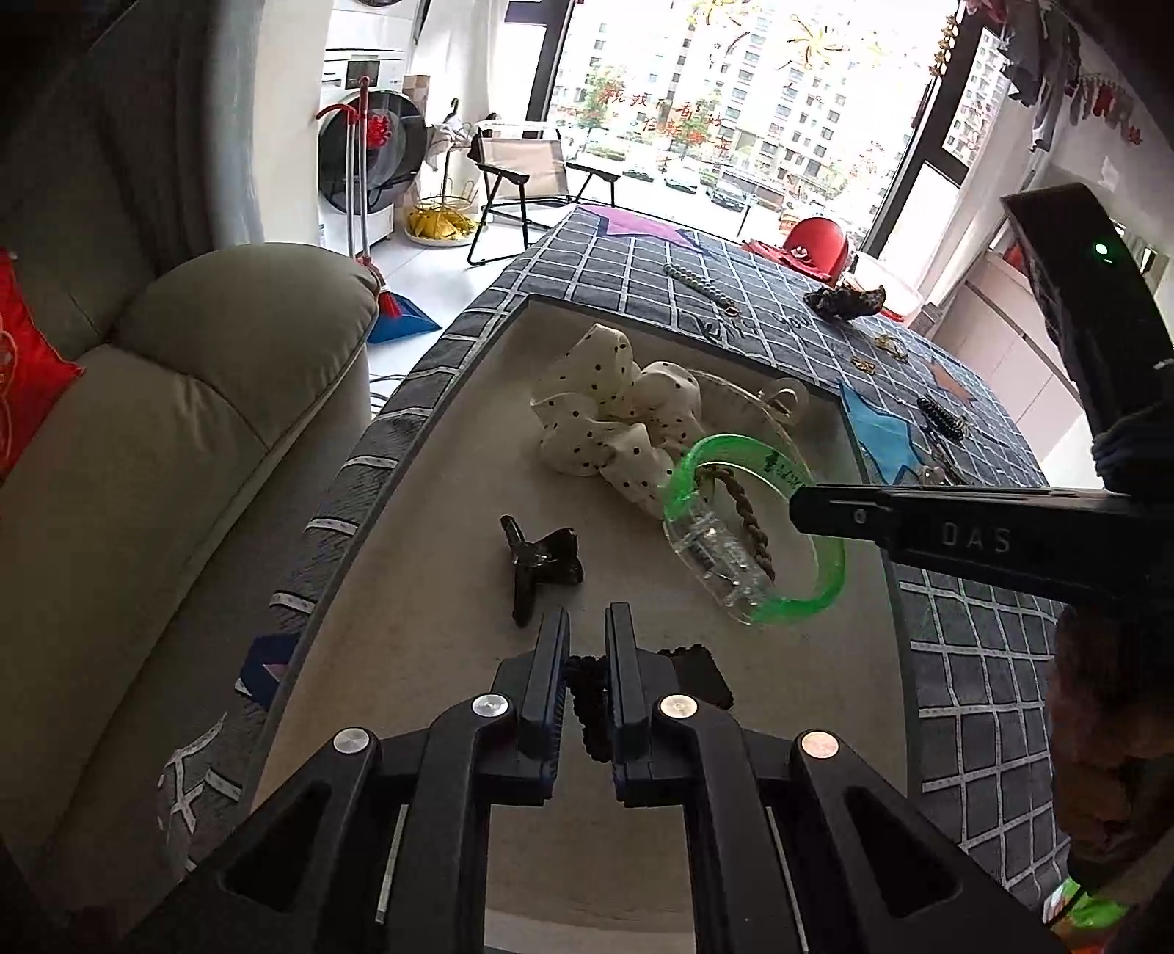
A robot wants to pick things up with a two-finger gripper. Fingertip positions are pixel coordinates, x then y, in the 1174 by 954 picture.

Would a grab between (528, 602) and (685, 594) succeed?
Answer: No

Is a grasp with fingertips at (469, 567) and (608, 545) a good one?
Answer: Yes

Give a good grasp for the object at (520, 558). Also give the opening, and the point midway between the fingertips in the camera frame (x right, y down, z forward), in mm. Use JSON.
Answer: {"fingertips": [[481, 577], [607, 564]], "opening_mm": 50, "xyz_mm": [-18, 26, 171]}

